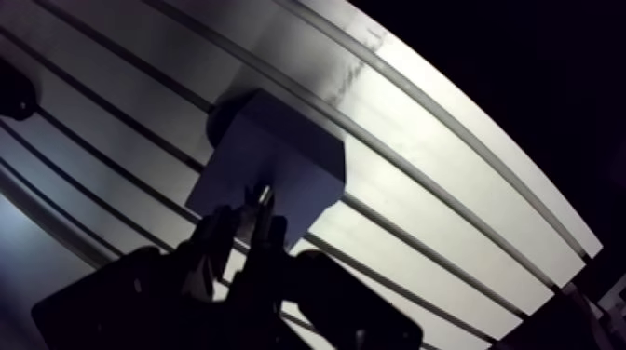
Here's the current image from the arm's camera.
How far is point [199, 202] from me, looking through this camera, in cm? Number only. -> 22.0
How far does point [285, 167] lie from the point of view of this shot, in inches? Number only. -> 8.1
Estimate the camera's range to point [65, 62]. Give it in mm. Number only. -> 251
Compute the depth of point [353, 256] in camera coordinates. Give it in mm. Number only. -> 314
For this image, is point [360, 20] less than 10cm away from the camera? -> no
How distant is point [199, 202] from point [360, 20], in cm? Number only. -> 16.4
